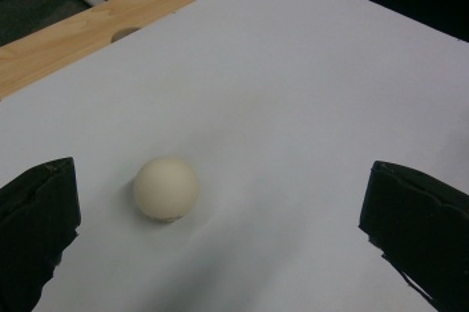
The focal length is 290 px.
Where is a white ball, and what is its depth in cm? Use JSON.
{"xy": [166, 187], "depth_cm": 16.4}
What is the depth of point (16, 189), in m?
0.069
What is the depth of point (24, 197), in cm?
6.7
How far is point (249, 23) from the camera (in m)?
0.319
